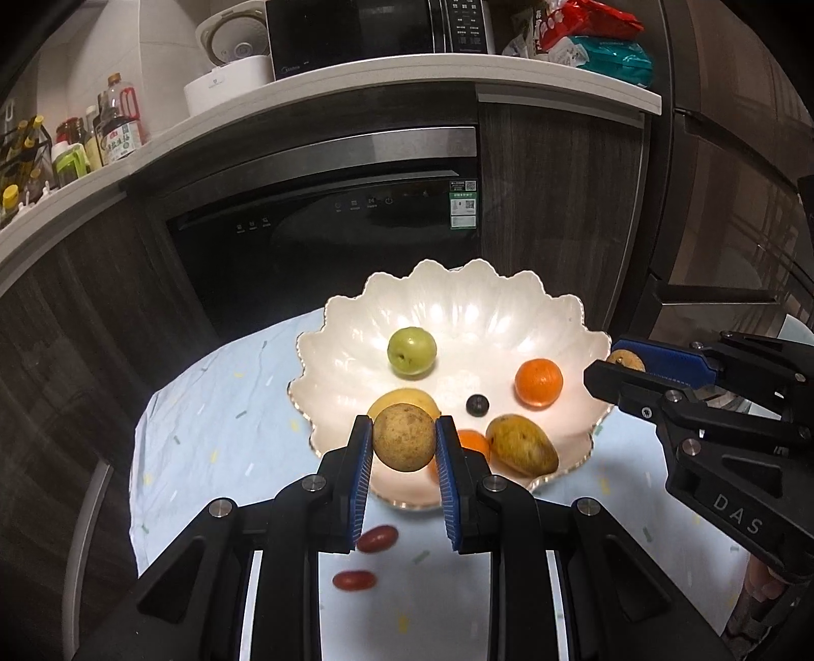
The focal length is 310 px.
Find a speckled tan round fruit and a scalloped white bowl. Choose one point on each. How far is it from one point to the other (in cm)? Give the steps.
Speckled tan round fruit: at (402, 427), depth ~ 10.9 cm
Scalloped white bowl: at (490, 322), depth ~ 34.7 cm
Offset across the image ~ 11.4 cm
Depth offset = 34.7 - 10.9 = 23.8 cm
Distance = sqrt(offset across the image**2 + depth offset**2) = sqrt(11.4**2 + 23.8**2) = 26.4 cm
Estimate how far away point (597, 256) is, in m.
0.509
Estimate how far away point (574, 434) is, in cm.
20.8
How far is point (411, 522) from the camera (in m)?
0.214
